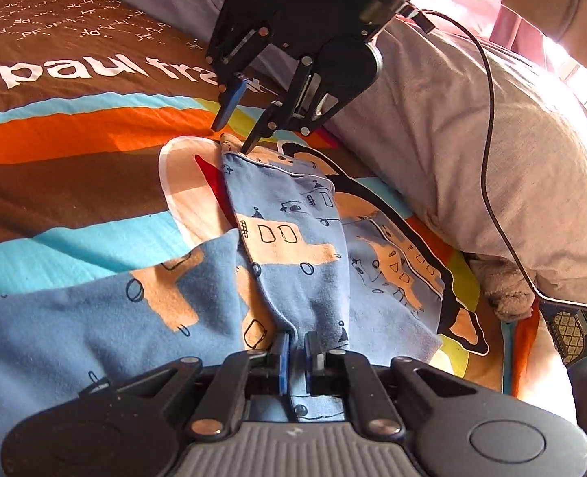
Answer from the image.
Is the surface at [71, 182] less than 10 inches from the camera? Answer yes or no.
Yes.
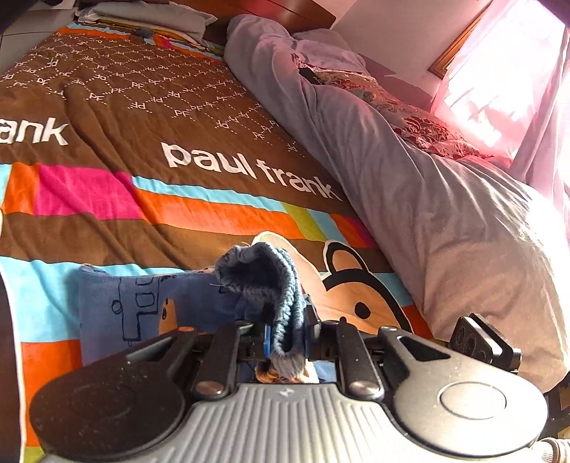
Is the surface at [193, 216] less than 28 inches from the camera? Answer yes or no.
Yes.
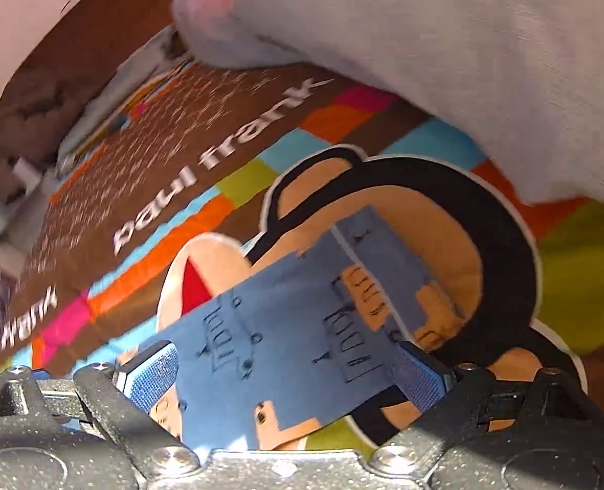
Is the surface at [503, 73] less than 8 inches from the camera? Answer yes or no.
Yes.
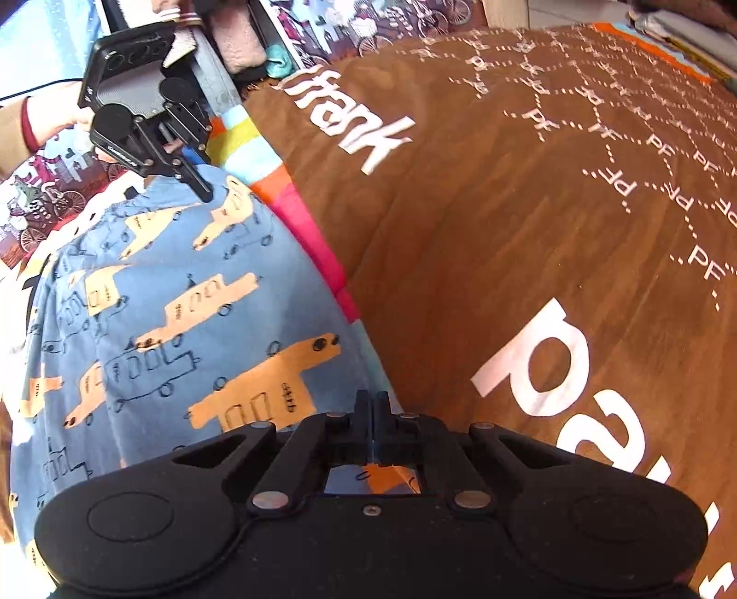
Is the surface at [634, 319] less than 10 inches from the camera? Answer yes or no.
Yes.
